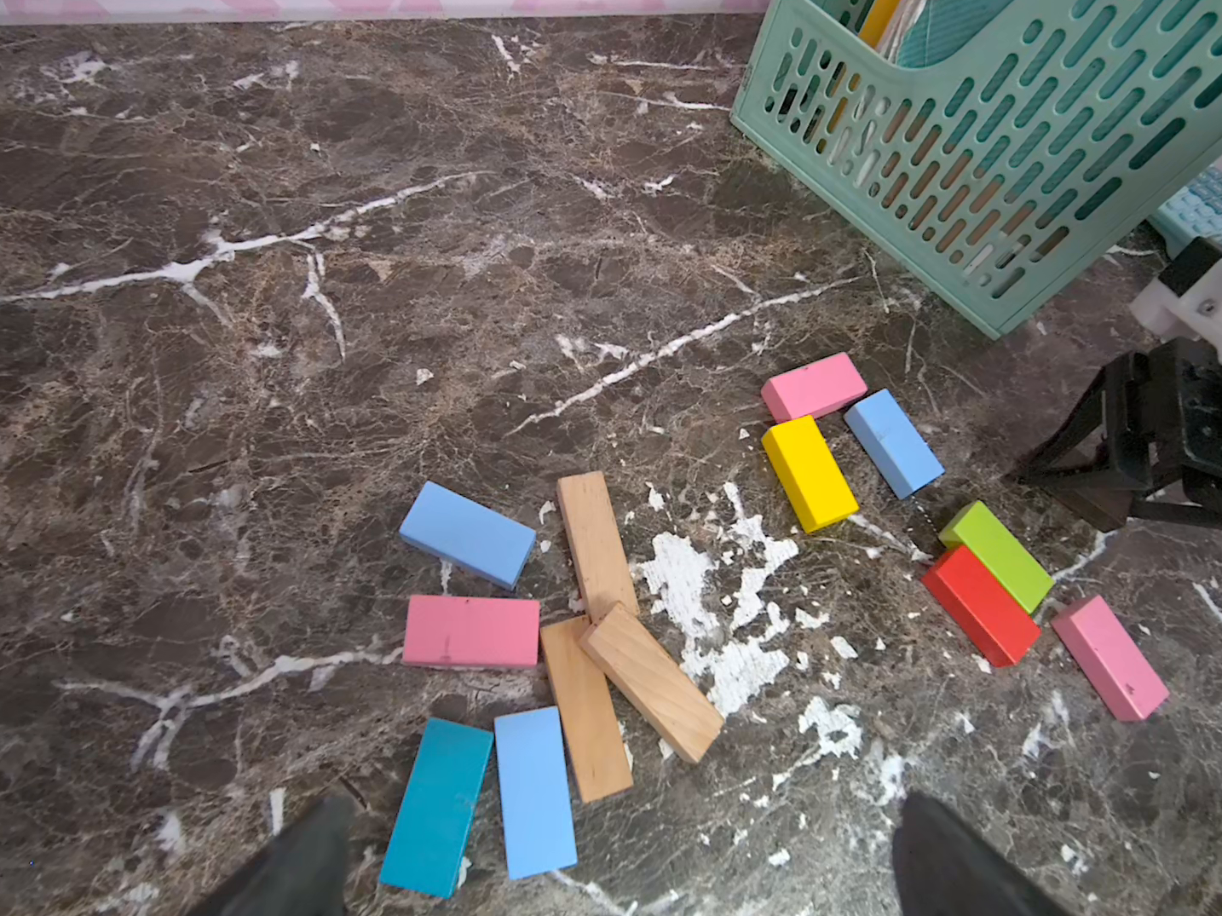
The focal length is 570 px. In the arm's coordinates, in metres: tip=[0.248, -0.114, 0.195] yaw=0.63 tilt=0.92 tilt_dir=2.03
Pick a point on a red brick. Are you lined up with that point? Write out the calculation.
Red brick: at (977, 606)
Where the gripper would land if lowered straight down: (540, 801)
Offset right in the image ≈ 0.234 m
Offset up in the image ≈ 0.090 m
Image right, in the arm's axes = (cos(yaw), sin(yaw)) = (cos(0.63), sin(0.63)) = (0.808, 0.589)
Image up, in the arm's axes = (-sin(yaw), cos(yaw)) = (-0.589, 0.808)
Move = offset right × image right + offset up × image up = 0.234 × (0.808, 0.589) + 0.090 × (-0.589, 0.808) = (0.136, 0.211) m
New position = tip + move = (0.248, -0.114) + (0.136, 0.211) = (0.384, 0.097) m
Length of the move = √(0.136² + 0.211²) = 0.251 m
Lined up (within 0.02 m)? 0.251 ≥ 0.02, so no
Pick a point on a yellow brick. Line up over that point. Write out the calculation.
Yellow brick: at (808, 472)
Where the gripper would land if lowered straight down: (540, 801)
Offset right in the image ≈ 0.141 m
Offset up in the image ≈ 0.158 m
Image right, in the arm's axes = (cos(yaw), sin(yaw)) = (cos(0.63), sin(0.63)) = (0.808, 0.589)
Image up, in the arm's axes = (-sin(yaw), cos(yaw)) = (-0.589, 0.808)
Move = offset right × image right + offset up × image up = 0.141 × (0.808, 0.589) + 0.158 × (-0.589, 0.808) = (0.021, 0.211) m
New position = tip + move = (0.248, -0.114) + (0.021, 0.211) = (0.269, 0.097) m
Length of the move = √(0.021² + 0.211²) = 0.212 m
Lined up to begin with (within 0.02 m)? 0.212 ≥ 0.02, so no
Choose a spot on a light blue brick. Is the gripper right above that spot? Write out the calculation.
Light blue brick: at (534, 790)
Where the gripper would land if lowered straight down: (540, 801)
Offset right in the image ≈ -0.003 m
Offset up in the image ≈ 0.005 m
Image right, in the arm's axes = (cos(yaw), sin(yaw)) = (cos(0.63), sin(0.63)) = (0.808, 0.589)
Image up, in the arm's axes = (-sin(yaw), cos(yaw)) = (-0.589, 0.808)
Move = offset right × image right + offset up × image up = -0.003 × (0.808, 0.589) + 0.005 × (-0.589, 0.808) = (-0.005, 0.002) m
New position = tip + move = (0.248, -0.114) + (-0.005, 0.002) = (0.243, -0.112) m
Length of the move = √((-0.005)² + 0.002²) = 0.005 m
Lined up (within 0.02 m)? 0.005 < 0.02, so yes
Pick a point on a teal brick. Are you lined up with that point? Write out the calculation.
Teal brick: at (437, 803)
Where the gripper would land if lowered straight down: (540, 801)
Offset right in the image ≈ -0.043 m
Offset up in the image ≈ 0.000 m
Image right, in the arm's axes = (cos(yaw), sin(yaw)) = (cos(0.63), sin(0.63)) = (0.808, 0.589)
Image up, in the arm's axes = (-sin(yaw), cos(yaw)) = (-0.589, 0.808)
Move = offset right × image right + offset up × image up = -0.043 × (0.808, 0.589) + 0.000 × (-0.589, 0.808) = (-0.035, -0.025) m
New position = tip + move = (0.248, -0.114) + (-0.035, -0.025) = (0.213, -0.139) m
Length of the move = √((-0.035)² + (-0.025)²) = 0.043 m
Lined up (within 0.02 m)? 0.043 ≥ 0.02, so no
